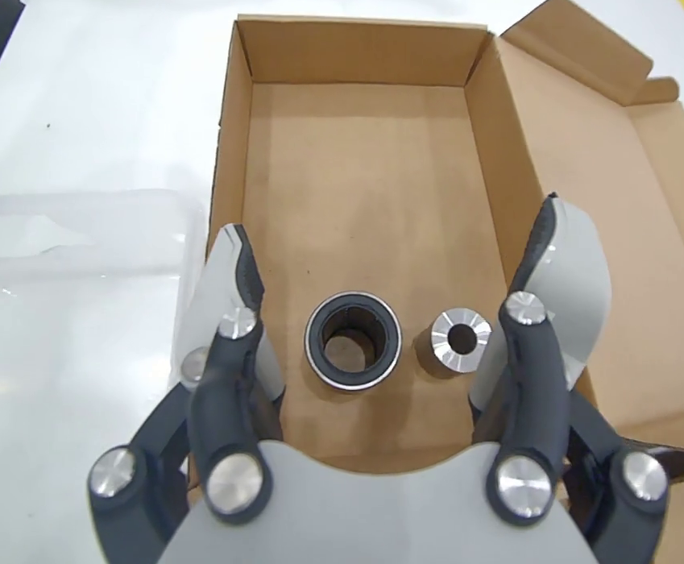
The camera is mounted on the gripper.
**Question:** Depth of the spot at pixel (x=563, y=15) from the viewer? Tell me briefly.
**Answer:** Looks like 268 mm.

**Question:** Estimate how far from the lens the spot at pixel (x=283, y=156) is. Tell me briefly.
**Answer:** Roughly 323 mm from the viewpoint.

**Question:** Guess how far the spot at pixel (x=97, y=378) is from the lens. Tell me briefly.
**Answer:** Around 281 mm.

**Question:** What's the depth to the spot at pixel (x=271, y=299)? Tell me briefly.
**Answer:** Depth: 292 mm.

**Question:** The spot at pixel (x=618, y=142) is how far from the camera? Tell me briefly.
**Answer:** 318 mm from the camera.

**Question:** Tell me how far into the scene the spot at pixel (x=265, y=163) sits, measured from the camera. Tell me briefly.
**Answer:** 321 mm, roughly.

**Question:** Can you tell how far the spot at pixel (x=507, y=228) is from the camera? Tell me briefly.
**Answer:** 287 mm.

